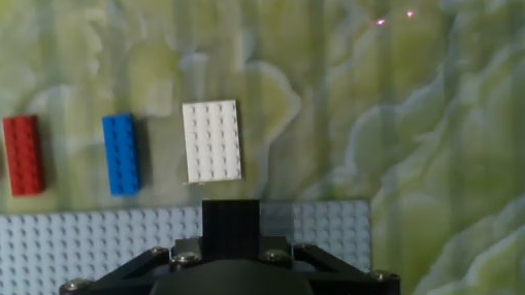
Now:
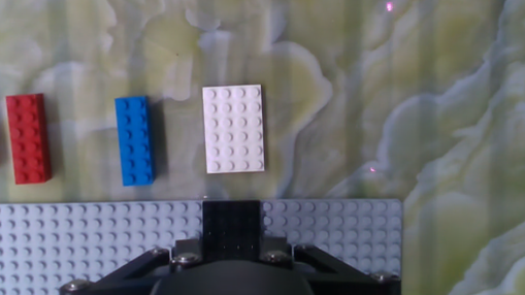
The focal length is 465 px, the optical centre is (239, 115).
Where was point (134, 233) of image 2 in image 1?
[123, 239]
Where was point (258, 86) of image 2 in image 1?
[233, 101]
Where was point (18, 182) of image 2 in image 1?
[14, 194]
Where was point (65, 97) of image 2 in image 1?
[57, 117]
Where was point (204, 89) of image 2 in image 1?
[184, 106]
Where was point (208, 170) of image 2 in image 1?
[190, 179]
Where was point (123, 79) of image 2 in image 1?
[109, 100]
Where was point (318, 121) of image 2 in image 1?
[289, 131]
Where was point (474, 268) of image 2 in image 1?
[439, 263]
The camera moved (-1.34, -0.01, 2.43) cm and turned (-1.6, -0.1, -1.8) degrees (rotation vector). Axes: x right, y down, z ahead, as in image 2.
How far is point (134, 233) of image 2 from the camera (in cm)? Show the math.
Match in image 1: (123, 239)
Lens distortion: small
With the camera's turn undone = (123, 239) rotated by (1.6, 0.1, 1.8) degrees = (121, 221)
Disparity in x = 121 - 134 = -13 px
Pixels from centre = 121 - 239 = -118 px
Depth = (focal length * move right - pixels from centre * move ahead) / disparity = (465 * (-1.34) - (-118) * 2.43) / (-13) = (-623.1 - (-286.74)) / (-13) = -336.36 / (-13) = 25.9 cm
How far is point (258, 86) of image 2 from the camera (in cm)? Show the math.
Match in image 1: (233, 101)
Lens distortion: small
With the camera's turn undone = (233, 101) rotated by (1.6, 0.1, 1.8) degrees = (234, 88)
Disparity in x = 234 - 258 = -24 px
Pixels from centre = 234 - 239 = -5 px
Depth = (focal length * move right - pixels from centre * move ahead) / disparity = (465 * (-1.34) - (-5) * 2.43) / (-24) = (-623.1 - (-12.15)) / (-24) = -610.95 / (-24) = 25.5 cm
